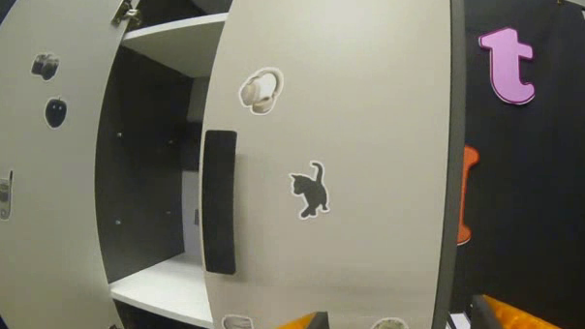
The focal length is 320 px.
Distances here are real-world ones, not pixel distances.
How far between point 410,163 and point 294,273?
0.582ft

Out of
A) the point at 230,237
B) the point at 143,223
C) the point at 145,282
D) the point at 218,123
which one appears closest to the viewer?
the point at 230,237

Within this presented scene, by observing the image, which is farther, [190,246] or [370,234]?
[190,246]

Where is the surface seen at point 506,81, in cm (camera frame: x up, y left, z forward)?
(29.1, -59.8, 71.2)

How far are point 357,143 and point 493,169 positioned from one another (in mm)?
632

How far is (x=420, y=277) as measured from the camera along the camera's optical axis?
0.286m

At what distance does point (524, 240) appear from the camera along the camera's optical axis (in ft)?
2.193

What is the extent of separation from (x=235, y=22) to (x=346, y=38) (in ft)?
0.436

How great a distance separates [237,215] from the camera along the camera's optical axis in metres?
0.319

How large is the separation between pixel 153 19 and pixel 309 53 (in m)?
0.385

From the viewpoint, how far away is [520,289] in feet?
2.163

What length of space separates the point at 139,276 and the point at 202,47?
0.473 m

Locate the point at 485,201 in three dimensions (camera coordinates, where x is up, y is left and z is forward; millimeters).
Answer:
(-115, -515, 710)

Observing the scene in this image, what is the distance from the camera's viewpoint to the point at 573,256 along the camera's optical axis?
0.606m

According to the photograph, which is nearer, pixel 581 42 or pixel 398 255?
pixel 398 255

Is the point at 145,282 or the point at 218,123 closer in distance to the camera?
the point at 218,123

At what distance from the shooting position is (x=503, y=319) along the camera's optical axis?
0.303ft

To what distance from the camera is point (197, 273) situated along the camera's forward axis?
1.818 ft

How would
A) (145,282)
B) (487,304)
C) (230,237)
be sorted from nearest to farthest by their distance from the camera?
1. (487,304)
2. (230,237)
3. (145,282)

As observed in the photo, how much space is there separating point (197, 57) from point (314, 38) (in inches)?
13.37

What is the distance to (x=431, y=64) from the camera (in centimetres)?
28.5

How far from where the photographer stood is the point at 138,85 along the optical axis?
0.511 meters

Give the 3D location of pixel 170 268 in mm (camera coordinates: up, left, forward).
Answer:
(-227, 263, 567)
